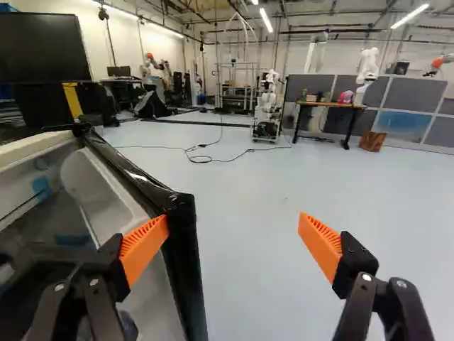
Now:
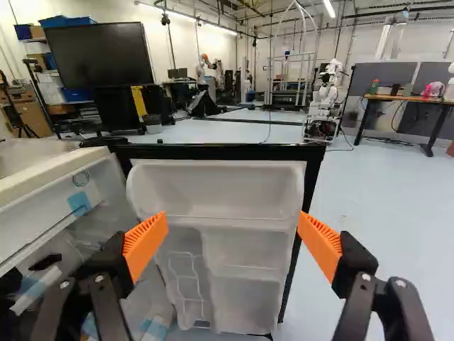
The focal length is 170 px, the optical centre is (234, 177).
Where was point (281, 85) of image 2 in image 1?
[229, 90]
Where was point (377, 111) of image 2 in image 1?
[307, 115]
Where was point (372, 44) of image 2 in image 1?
[303, 58]
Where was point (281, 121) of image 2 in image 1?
[231, 123]
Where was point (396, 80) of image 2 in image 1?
[320, 89]
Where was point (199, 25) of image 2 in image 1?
[142, 23]
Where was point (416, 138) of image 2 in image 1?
[337, 136]
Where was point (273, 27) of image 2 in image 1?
[218, 34]
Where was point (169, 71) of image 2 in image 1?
[108, 68]
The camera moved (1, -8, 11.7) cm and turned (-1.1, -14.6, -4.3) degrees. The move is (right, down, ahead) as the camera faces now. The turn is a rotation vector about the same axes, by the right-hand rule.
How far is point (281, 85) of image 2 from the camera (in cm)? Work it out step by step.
Same point in image 1: (229, 90)
Lens distortion: small
Without the rotation = (229, 90) rotated by (1.1, 14.6, 4.3) degrees = (280, 85)
Shift in x = 280 − 281 = -1 px, too small to triangulate
Estimated depth ≈ 637.4 cm
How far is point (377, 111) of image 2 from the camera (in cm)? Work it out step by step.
Same point in image 1: (307, 115)
Lens distortion: small
Without the rotation = (307, 115) rotated by (1.1, 14.6, 4.3) degrees = (373, 109)
Shift in x = 373 − 377 = -4 px, too small to triangulate
Estimated depth ≈ 286.2 cm
